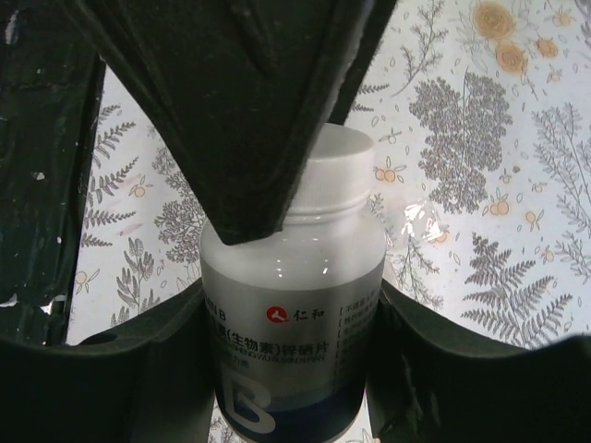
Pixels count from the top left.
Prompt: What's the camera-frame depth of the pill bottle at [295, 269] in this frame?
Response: That's 7.9 centimeters.

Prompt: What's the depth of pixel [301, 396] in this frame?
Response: That's 9.3 centimeters.

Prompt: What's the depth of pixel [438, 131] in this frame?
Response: That's 30.0 centimeters.

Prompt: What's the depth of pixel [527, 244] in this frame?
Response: That's 28.6 centimeters.

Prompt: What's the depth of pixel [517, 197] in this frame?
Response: That's 29.3 centimeters.

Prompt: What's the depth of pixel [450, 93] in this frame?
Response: That's 30.9 centimeters.

